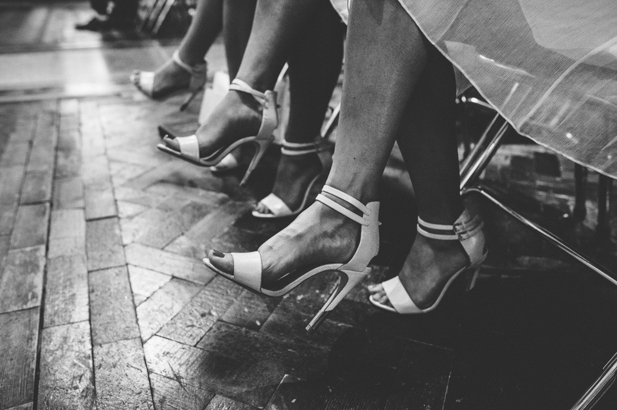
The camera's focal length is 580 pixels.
[request] So how far away from us is the open-toe high heel sandal seen at (300,275) in this picture?
1. 69.4cm
2. 249.8cm
3. 36.6cm
4. 131.7cm
[reply] 1. 69.4cm
[request] Give me the range from the camera to the surface at (500,252).
1. 45.4cm
2. 66.1cm
3. 96.2cm
[reply] 3. 96.2cm
[request] Work out how far the surface at (558,117) is from the camera's viewpoint.
1. 93.8cm
2. 55.2cm
[reply] 2. 55.2cm
[request] Work out how far the open-toe high heel sandal seen at (300,275) is from the surface at (98,287).
1. 33.8cm
2. 59.7cm
[reply] 1. 33.8cm
[request] what's the real distance the surface at (500,252) to the surface at (242,119)
1. 47.3cm
2. 92.3cm
[reply] 1. 47.3cm
